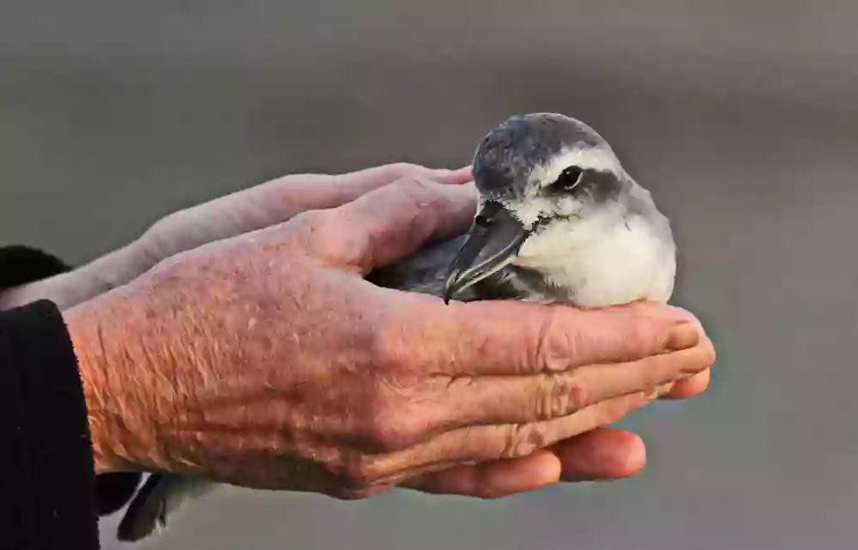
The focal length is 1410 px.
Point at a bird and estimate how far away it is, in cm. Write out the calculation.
Location: (516, 250)
Endpoints: (117, 533), (628, 177)
Span in the image = sqrt((628 - 117)**2 + (533 - 177)**2) = 623 px
Actual span ~ 19.5 cm
Depth = focal length * actual span / span in the image = 1410 * 19.5 / 623 = 44.1 cm
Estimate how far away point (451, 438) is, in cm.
44.0
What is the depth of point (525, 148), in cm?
42.7
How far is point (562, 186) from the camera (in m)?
0.433
